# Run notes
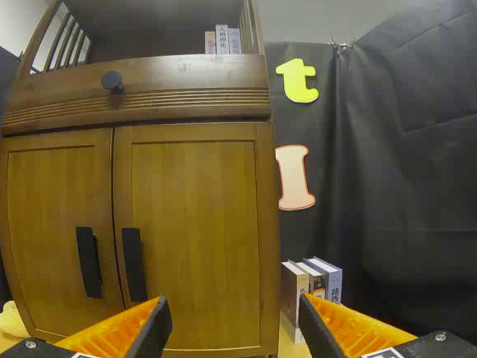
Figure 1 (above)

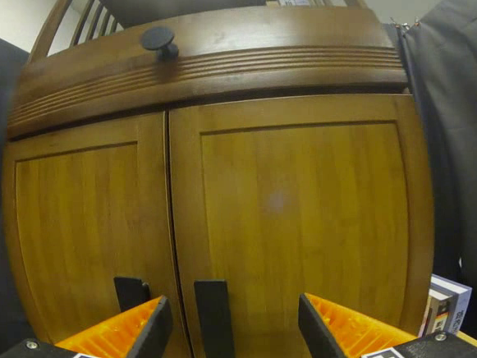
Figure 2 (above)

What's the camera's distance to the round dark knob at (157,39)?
Somewhere near 9.6 inches.
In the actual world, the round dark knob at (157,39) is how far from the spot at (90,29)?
Approximately 18.0 inches.
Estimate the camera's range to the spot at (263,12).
Somewhere near 11.0 inches.
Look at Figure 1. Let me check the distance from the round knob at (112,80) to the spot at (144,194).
It's about 9.1 inches.
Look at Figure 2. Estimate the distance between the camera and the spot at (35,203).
I'd say 10.6 inches.
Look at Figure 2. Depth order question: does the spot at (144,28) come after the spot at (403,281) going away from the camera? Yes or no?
yes
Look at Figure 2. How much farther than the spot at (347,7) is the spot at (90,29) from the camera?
Depth difference is 8.5 inches.
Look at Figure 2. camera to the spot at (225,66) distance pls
10.6 inches.
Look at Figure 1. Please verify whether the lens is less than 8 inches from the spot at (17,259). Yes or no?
no
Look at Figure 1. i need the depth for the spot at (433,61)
Somewhere near 24.7 inches.
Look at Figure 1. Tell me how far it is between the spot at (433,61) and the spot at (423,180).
Straight line: 18.4 inches.
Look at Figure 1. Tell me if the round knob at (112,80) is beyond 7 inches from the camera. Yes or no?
yes
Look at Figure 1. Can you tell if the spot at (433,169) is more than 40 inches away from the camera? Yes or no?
no
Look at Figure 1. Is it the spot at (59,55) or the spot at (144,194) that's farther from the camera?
My answer is the spot at (59,55).
